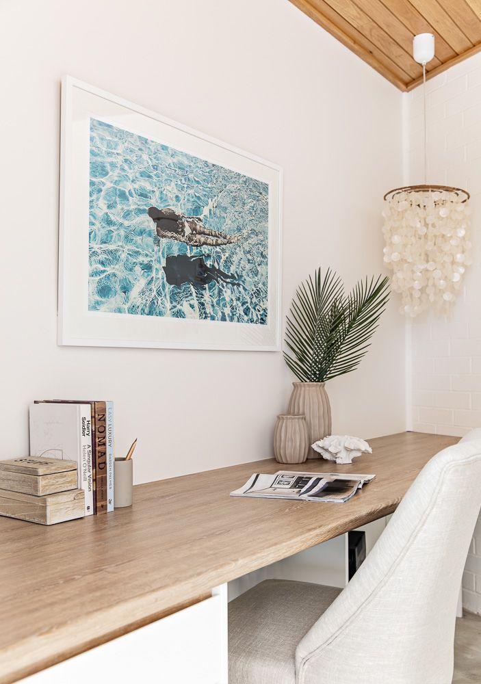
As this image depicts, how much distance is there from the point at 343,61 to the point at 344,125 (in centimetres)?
29

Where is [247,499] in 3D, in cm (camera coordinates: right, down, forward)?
(2, 38, 136)

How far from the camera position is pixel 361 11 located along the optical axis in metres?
2.29

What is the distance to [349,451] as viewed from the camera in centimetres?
186

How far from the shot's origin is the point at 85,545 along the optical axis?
1.01 m

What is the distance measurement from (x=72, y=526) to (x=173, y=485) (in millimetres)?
443

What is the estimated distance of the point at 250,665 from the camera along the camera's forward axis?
1.07m

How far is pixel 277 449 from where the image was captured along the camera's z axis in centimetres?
187

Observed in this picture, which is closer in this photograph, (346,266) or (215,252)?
(215,252)

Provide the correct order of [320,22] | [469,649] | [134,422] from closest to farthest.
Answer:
1. [134,422]
2. [469,649]
3. [320,22]

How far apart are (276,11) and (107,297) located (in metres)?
1.40

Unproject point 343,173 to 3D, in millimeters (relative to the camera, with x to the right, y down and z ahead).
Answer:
(447, -734, 2436)

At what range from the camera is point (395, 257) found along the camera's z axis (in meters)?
2.29

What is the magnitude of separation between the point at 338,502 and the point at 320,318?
0.83 metres

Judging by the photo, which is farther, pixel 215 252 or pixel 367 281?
pixel 367 281

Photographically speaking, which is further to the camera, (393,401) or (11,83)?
(393,401)

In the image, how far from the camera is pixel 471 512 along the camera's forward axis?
3.34 ft

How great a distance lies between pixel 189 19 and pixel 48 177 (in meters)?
0.79

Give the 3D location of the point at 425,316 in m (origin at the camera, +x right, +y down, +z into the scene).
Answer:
(0.90, -0.13, 2.73)

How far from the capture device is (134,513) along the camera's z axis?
1.25m

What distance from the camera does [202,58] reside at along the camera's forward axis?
1804 mm

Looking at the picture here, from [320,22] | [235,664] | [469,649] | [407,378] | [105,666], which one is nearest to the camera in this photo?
[105,666]

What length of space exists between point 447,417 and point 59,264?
1967mm
